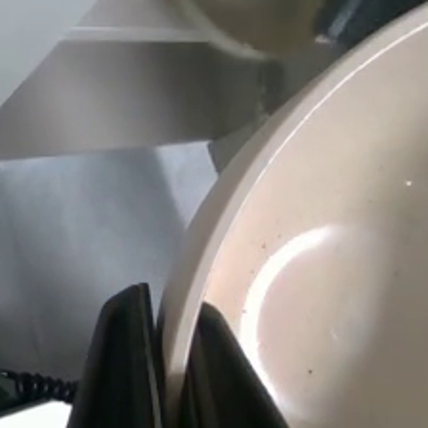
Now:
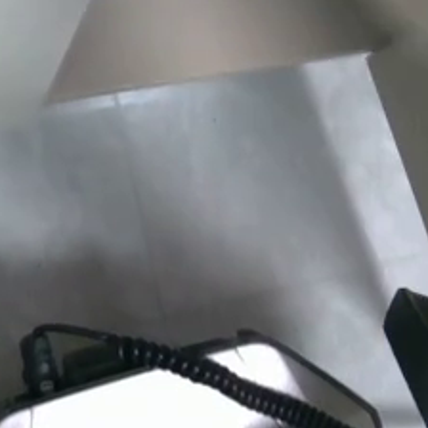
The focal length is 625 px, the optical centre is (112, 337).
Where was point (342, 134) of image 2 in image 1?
[189, 203]
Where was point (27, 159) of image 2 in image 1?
out of view
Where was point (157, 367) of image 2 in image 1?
[53, 399]
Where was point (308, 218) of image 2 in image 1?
[163, 273]
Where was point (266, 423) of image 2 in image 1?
out of view
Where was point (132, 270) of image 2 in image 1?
[13, 317]
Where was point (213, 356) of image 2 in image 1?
hidden
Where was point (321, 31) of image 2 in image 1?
[173, 120]
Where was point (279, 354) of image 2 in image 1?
hidden
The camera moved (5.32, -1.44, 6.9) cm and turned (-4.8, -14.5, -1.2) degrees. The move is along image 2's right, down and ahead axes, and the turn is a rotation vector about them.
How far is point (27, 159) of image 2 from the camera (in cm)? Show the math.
Match in image 1: out of view, so can't triangulate
Estimated depth ≈ 66.5 cm
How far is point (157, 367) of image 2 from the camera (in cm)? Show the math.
Match in image 1: (53, 399)
Lens distortion: small
Corrected for the turn = (53, 399) rotated by (4.8, 14.5, 1.2) degrees = (211, 347)
Shift in x = 211 − 157 = 54 px
Pixels from centre = 211 − 112 = 99 px
Depth = (focal length × move right − pixels from centre × move ahead) / shift = (625 × 5.32 − 99 × 6.9) / 54 = (3325 − 683.1) / 54 = 2641.9 / 54 = 48.9 cm
